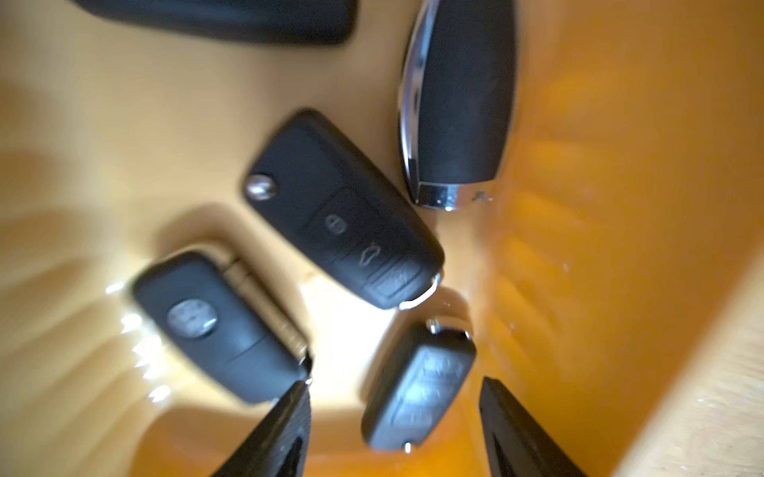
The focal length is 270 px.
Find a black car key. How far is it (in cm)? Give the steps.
Position in the image: (418, 388)
Endpoints: (381, 368), (450, 406)
Apparent span = sqrt((450 - 381)**2 + (406 - 368)**2) = 79 px
Physical span ~ 3.6 cm
Depth = focal length * physical span / apparent span = 270 * 3.6 / 79 = 12.3 cm
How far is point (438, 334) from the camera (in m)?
0.116
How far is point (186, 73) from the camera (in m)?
0.075
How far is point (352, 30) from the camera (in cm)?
7.4
